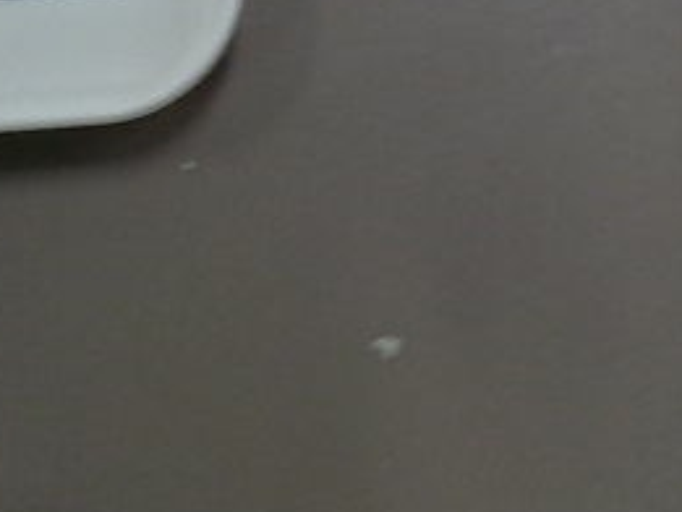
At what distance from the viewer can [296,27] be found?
302 mm

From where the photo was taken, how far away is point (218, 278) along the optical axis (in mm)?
297

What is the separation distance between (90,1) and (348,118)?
0.234ft

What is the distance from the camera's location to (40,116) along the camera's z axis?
29.5cm

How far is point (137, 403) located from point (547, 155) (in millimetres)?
116

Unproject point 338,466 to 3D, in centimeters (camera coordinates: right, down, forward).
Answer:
(0.0, 5.0, 28.9)

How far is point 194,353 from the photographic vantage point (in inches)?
11.63

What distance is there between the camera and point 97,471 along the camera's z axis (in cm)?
29.4

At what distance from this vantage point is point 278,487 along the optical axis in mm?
290

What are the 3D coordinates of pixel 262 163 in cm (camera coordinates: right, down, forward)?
(-1.9, -2.3, 29.9)

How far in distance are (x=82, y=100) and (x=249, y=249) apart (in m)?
0.05

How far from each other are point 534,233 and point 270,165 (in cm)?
6.7

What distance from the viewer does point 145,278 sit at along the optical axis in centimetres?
29.9

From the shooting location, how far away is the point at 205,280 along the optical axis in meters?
0.30

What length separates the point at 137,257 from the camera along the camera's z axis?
299 mm

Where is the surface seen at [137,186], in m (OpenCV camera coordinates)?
(-0.050, -0.017, 0.301)

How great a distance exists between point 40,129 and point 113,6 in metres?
0.04

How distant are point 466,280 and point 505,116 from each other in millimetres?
42
